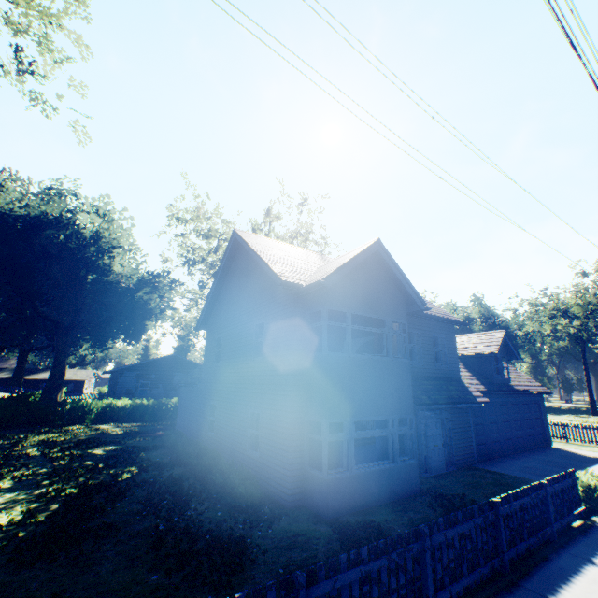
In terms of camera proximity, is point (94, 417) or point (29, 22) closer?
point (29, 22)

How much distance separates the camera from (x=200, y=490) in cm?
1004

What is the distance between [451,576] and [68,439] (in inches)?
853

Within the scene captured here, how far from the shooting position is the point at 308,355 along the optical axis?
10.2 meters

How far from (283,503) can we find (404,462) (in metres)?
4.33

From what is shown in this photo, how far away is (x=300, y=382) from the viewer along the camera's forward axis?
1002 cm

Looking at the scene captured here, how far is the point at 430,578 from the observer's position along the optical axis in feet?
15.8

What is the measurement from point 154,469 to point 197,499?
13.8 ft

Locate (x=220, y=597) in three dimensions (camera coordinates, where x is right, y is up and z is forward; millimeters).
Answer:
(-1347, -5156, 5164)

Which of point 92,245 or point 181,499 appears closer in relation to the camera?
point 181,499

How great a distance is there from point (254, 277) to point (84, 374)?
76.5m

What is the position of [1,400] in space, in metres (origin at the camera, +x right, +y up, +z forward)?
(-22.58, -7.69, 22.69)

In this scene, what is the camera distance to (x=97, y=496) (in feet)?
31.2

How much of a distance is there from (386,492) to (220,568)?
5705 millimetres

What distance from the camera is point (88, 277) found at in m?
32.3

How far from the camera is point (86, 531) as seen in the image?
7293mm

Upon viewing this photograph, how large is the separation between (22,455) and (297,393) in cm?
1446

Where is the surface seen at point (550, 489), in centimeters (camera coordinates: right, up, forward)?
(656, -495, 779)

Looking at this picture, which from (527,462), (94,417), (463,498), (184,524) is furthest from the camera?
(94,417)

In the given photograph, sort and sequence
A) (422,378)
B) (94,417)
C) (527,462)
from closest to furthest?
(422,378) → (527,462) → (94,417)

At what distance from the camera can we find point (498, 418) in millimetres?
16609

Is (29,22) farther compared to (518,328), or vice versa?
(518,328)

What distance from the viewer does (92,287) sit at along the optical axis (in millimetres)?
33062
